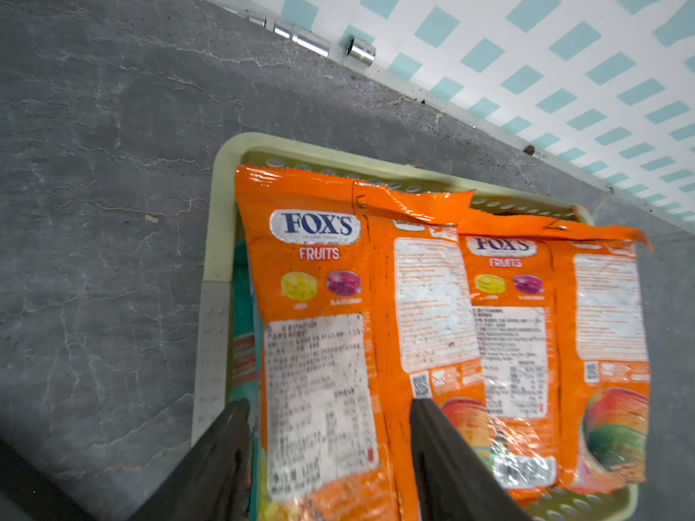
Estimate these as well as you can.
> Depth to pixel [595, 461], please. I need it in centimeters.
It's about 19.3 cm away.
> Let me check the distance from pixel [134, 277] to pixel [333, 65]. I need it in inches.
Just about 9.1 in.
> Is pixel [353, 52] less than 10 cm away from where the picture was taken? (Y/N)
N
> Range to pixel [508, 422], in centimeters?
Depth: 18.0 cm.
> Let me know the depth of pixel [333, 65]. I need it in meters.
It's roughly 0.262 m from the lens.
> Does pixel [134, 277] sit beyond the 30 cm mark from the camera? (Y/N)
N
